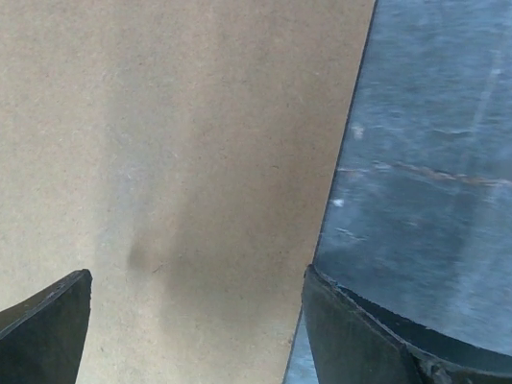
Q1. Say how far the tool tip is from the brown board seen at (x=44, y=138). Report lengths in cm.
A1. roughly 8.2 cm

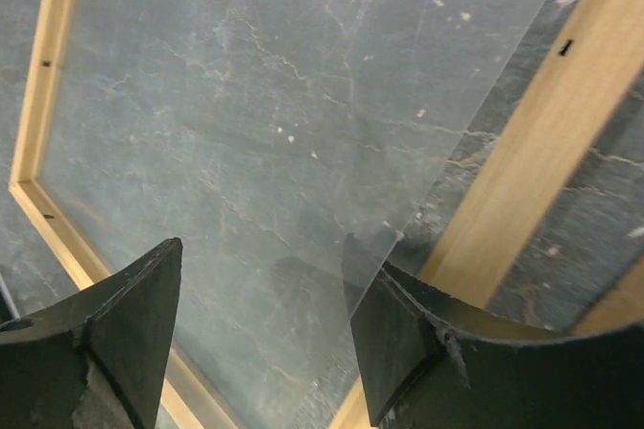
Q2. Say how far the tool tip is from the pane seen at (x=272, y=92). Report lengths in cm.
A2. roughly 7.3 cm

